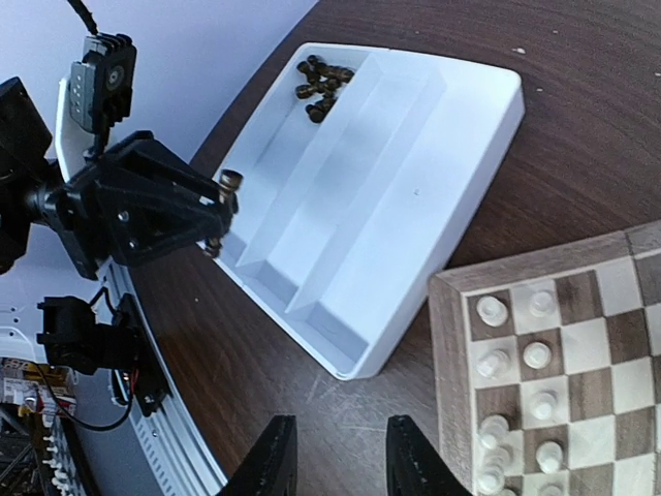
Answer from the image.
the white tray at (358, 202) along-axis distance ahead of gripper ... 214mm
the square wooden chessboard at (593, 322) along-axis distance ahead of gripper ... 75mm
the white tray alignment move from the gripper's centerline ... Right 17mm and up 5mm
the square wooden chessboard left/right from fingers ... Right 155mm
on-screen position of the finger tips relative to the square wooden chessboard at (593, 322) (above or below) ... Below
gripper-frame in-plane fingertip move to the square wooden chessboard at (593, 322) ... Right 155mm and down 25mm
